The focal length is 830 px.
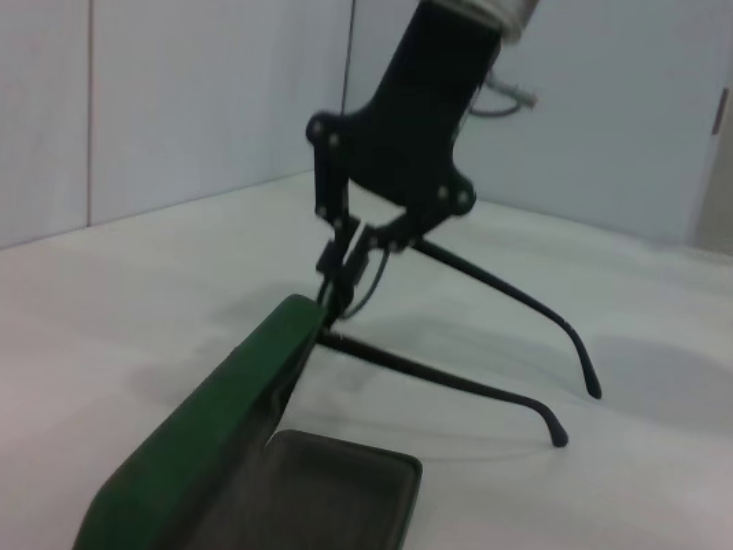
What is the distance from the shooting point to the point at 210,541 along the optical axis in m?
0.295

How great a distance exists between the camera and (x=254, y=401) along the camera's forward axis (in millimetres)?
259

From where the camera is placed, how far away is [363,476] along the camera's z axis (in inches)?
13.40

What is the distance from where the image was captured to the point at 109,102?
1.971ft

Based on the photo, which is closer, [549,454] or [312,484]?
[312,484]

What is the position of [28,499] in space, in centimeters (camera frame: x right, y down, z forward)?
(-12.7, 8.5, 32.0)

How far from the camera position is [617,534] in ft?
1.129

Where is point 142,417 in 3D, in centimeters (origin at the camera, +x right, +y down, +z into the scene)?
(-10.2, 6.5, 38.6)

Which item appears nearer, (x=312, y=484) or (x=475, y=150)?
(x=312, y=484)

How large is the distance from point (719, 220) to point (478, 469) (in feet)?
3.561

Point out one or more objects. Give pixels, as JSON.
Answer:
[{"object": "glasses", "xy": [435, 379]}, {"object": "case", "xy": [217, 486]}]

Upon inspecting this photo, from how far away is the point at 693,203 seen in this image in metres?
0.819

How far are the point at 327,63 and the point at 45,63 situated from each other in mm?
376

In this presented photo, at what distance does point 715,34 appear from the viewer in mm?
772

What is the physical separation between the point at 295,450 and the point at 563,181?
0.577m

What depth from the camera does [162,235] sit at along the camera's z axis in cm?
63.4

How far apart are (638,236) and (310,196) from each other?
0.328 m

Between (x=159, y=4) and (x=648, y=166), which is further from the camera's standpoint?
(x=648, y=166)
